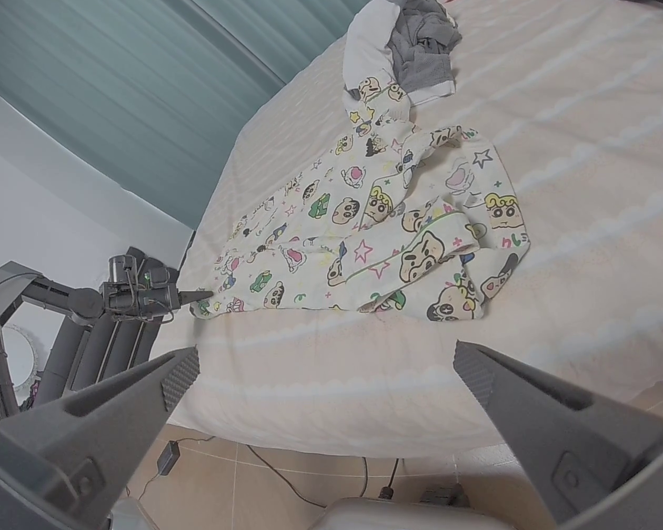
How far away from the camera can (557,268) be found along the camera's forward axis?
0.187m

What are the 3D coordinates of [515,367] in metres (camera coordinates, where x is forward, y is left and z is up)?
(0.069, -0.053, -0.031)

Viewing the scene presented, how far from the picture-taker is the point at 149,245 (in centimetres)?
205.5

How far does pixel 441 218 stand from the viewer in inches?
9.01

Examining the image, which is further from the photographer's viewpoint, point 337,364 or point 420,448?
point 337,364

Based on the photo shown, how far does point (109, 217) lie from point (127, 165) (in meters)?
0.456

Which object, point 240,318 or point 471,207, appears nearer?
point 471,207

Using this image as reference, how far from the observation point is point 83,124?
1.377 m

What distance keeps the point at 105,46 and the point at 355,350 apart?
82.76 inches

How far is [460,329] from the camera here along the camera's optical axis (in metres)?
0.227

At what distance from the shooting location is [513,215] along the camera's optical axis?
0.736ft

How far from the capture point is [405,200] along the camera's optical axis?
0.328 m

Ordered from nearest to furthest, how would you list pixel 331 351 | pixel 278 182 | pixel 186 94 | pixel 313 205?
pixel 331 351, pixel 313 205, pixel 278 182, pixel 186 94

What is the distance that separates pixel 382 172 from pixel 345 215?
82mm

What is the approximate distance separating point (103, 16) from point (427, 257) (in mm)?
2071

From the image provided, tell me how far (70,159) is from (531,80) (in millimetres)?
2841

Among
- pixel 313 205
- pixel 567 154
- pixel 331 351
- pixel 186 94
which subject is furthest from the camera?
pixel 186 94

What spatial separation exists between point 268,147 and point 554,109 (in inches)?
32.55

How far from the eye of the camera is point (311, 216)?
0.449m

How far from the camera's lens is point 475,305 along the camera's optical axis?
208 millimetres

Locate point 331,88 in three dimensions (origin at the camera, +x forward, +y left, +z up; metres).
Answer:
(0.722, -0.005, 0.537)

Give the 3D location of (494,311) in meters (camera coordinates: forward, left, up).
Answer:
(0.214, -0.137, -0.043)

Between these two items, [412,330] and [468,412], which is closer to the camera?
[468,412]
